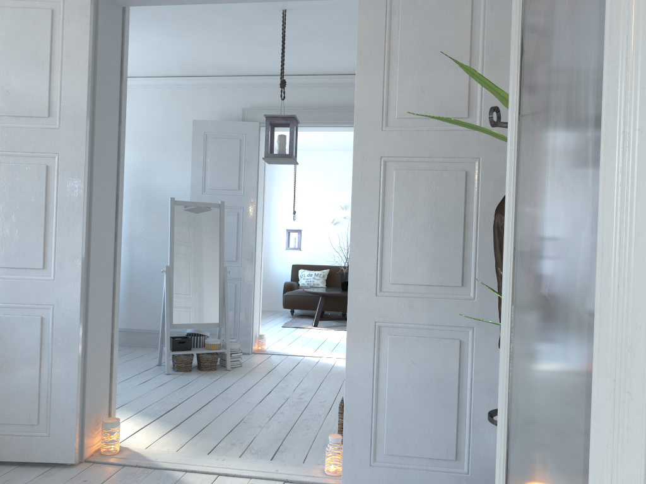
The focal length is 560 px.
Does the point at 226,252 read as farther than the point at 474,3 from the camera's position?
Yes

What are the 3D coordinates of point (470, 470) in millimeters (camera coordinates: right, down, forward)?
(625, 923, 2363)

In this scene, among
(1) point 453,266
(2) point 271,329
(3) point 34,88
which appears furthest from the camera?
(2) point 271,329

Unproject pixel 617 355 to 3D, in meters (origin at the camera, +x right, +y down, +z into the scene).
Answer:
(0.20, 0.07, 0.39)

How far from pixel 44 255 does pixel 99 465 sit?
1042 millimetres

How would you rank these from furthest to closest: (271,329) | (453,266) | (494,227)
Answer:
1. (271,329)
2. (453,266)
3. (494,227)

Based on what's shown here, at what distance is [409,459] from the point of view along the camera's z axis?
2.41m

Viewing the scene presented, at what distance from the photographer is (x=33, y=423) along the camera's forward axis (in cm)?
264

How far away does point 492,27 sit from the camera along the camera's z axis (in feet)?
7.74

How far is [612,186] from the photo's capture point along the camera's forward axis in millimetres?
414

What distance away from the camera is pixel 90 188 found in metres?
2.72

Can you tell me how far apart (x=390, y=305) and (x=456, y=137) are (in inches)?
30.4

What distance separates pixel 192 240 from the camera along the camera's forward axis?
4.94 m

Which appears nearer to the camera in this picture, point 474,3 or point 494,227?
point 494,227

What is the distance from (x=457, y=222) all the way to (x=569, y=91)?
39.3 inches

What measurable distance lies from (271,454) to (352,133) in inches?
237

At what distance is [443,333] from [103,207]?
1.77 m

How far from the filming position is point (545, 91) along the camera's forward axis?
267cm

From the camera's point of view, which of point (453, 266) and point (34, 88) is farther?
point (34, 88)

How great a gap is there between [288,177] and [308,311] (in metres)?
2.35

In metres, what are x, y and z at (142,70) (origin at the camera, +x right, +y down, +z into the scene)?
(-1.80, -1.82, 5.60)

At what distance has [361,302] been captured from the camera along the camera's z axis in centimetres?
244

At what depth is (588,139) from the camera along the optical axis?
8.74ft
